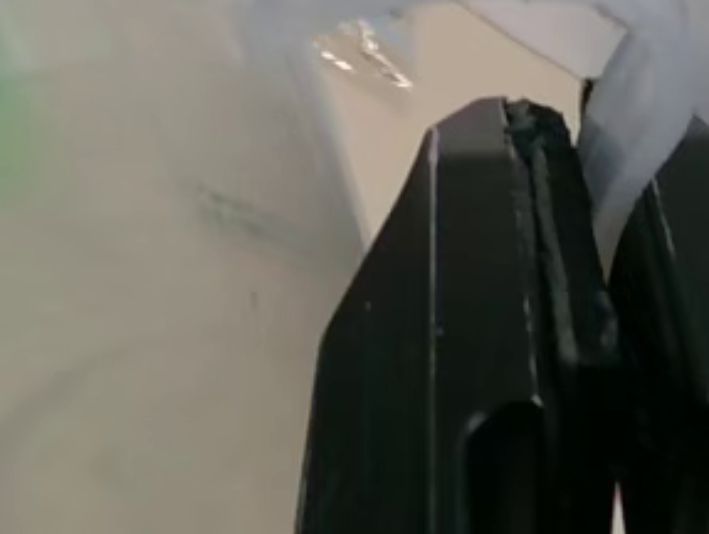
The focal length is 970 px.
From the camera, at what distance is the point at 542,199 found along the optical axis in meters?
0.069

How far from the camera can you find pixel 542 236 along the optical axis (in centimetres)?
6.7

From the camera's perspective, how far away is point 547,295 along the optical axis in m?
0.064

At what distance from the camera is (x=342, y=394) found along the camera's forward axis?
0.206 feet

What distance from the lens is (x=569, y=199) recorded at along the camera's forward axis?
6.9 centimetres

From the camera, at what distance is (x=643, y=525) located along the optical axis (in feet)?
0.216

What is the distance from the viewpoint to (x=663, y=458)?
0.062m

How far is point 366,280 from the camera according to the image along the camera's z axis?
0.216 feet

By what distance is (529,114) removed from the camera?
77 mm
